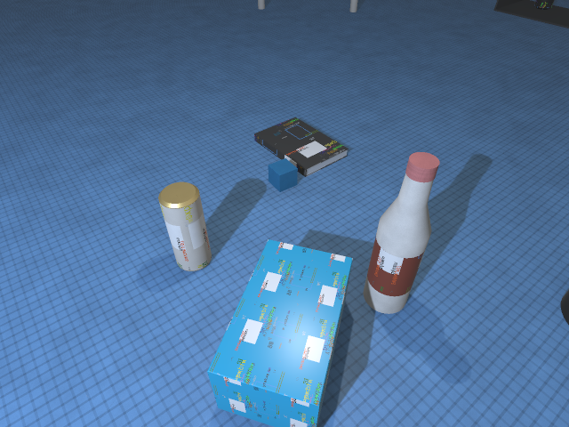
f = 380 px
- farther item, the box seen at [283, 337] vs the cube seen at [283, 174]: The cube.
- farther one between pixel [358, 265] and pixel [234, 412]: Pixel [358, 265].
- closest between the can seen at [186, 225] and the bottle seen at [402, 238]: The bottle.
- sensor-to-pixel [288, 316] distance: 42 cm.
